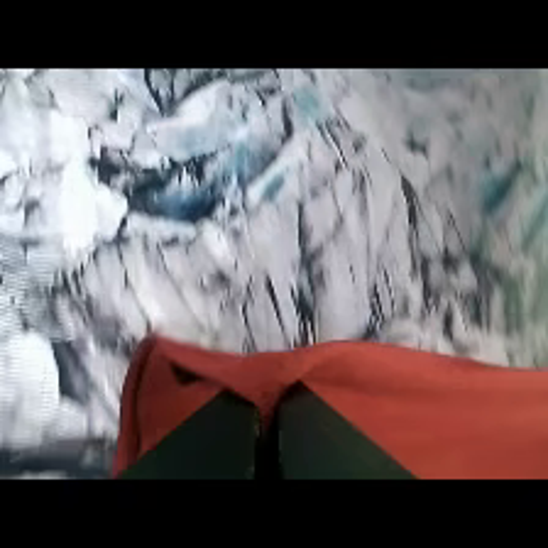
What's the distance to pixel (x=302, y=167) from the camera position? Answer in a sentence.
Pixel (x=302, y=167) sits 11.7 in from the camera.
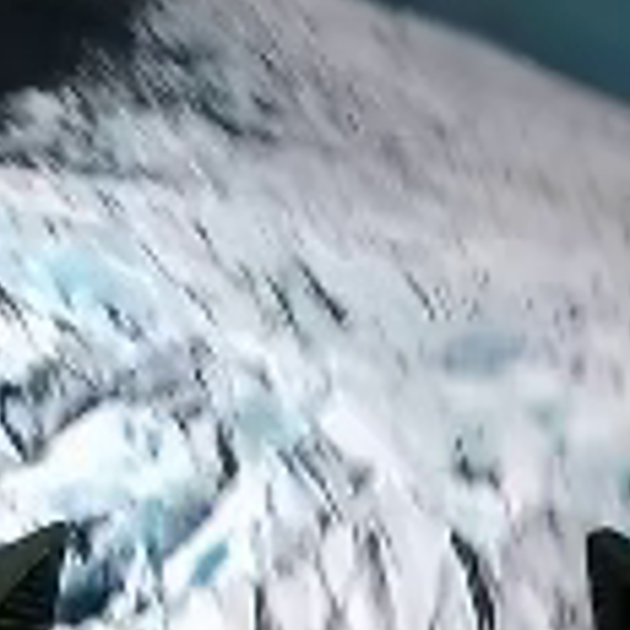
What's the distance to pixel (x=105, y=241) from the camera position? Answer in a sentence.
Pixel (x=105, y=241) sits 17.1 in from the camera.
